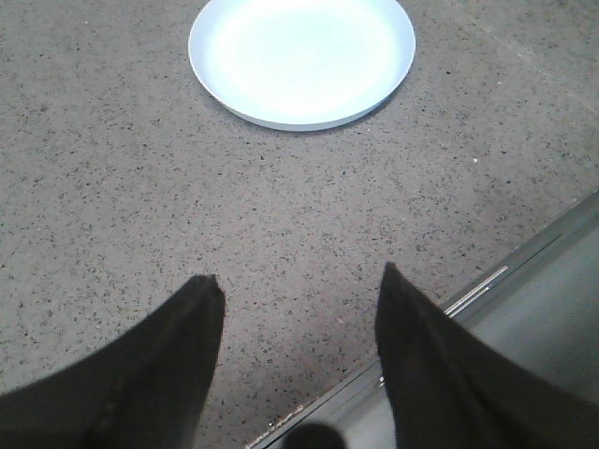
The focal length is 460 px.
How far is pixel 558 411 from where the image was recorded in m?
0.065

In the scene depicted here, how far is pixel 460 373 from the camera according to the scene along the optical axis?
0.077 metres

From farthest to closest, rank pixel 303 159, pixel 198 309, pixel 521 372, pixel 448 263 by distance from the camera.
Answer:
pixel 303 159, pixel 448 263, pixel 198 309, pixel 521 372

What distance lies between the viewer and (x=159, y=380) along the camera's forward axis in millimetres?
82

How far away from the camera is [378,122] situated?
0.354 metres

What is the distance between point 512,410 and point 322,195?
259 millimetres

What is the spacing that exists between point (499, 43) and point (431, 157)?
0.458ft

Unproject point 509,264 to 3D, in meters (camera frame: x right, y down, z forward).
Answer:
(0.133, 0.039, 0.294)

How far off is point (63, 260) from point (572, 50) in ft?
1.397

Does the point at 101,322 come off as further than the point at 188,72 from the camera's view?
No

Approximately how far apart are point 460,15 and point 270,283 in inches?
11.83

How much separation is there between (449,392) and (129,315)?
24.2 cm

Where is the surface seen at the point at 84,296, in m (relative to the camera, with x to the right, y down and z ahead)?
(-0.134, 0.057, 0.288)

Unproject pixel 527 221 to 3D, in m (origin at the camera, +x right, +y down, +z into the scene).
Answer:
(0.152, 0.012, 0.309)

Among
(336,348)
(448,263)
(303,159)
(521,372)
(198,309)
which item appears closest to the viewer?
(521,372)

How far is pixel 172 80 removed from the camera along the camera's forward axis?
380 mm

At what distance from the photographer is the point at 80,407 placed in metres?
0.064

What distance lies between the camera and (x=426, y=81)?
14.73 inches

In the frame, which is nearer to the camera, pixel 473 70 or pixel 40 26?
pixel 473 70

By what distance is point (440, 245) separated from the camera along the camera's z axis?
301 millimetres

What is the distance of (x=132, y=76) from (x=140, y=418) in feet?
1.174

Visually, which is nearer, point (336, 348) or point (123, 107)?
point (336, 348)

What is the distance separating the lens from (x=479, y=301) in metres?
0.282
